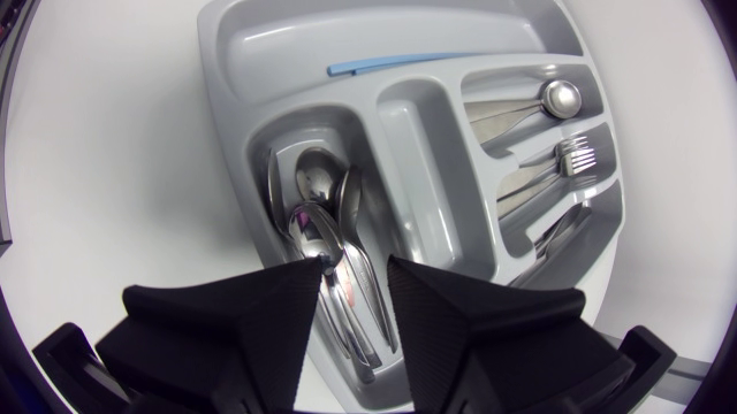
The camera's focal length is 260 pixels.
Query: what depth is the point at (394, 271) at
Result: 10.3 centimetres
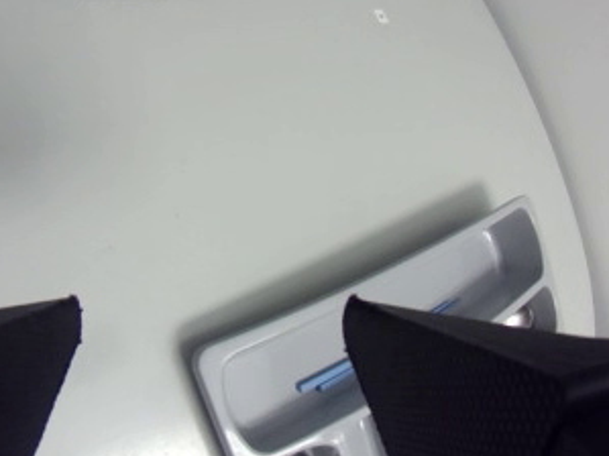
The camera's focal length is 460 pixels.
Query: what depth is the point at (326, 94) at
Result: 40.1 centimetres
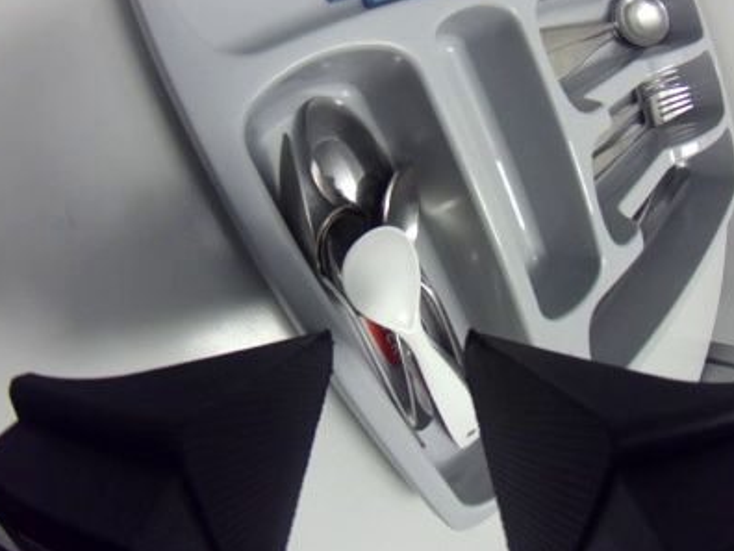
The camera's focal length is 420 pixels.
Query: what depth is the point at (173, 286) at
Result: 13.1 centimetres
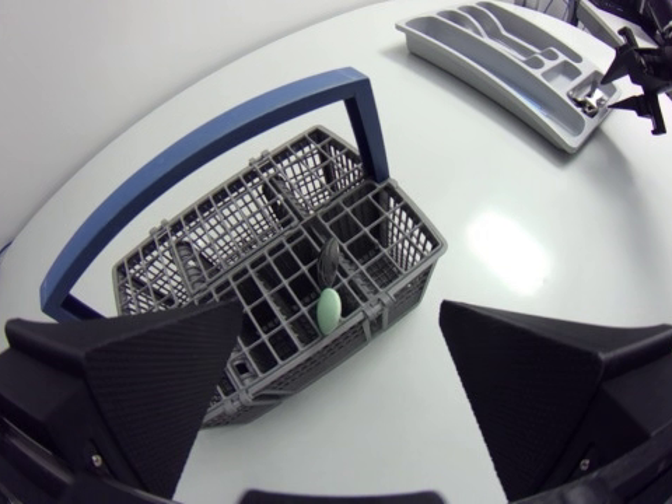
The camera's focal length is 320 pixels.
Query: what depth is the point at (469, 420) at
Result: 23.9 centimetres
